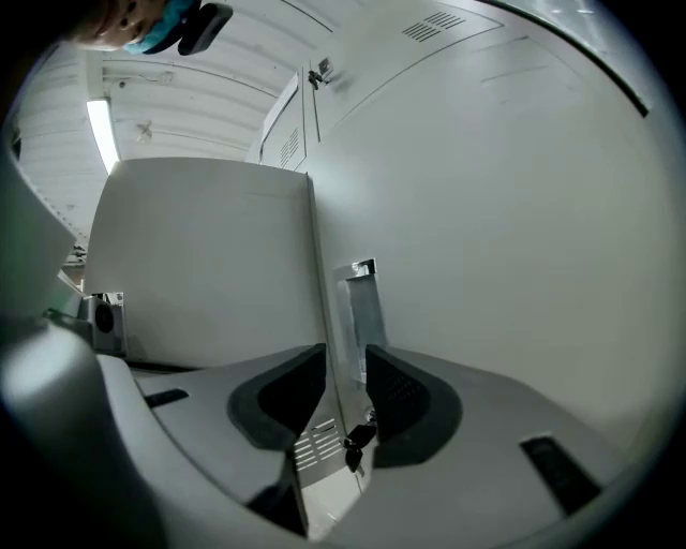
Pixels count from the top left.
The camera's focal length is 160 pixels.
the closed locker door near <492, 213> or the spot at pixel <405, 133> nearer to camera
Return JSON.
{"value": "closed locker door near <492, 213>"}
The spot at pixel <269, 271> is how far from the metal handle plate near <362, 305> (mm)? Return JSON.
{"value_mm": 99}
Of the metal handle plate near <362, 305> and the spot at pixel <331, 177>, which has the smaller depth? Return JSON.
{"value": "metal handle plate near <362, 305>"}
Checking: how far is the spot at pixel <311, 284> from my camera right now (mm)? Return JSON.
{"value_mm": 182}
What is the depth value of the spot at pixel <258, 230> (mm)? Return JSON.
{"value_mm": 159}
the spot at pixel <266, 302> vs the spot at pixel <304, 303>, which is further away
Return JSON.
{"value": "spot at pixel <304, 303>"}
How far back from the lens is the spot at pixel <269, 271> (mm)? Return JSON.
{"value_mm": 158}
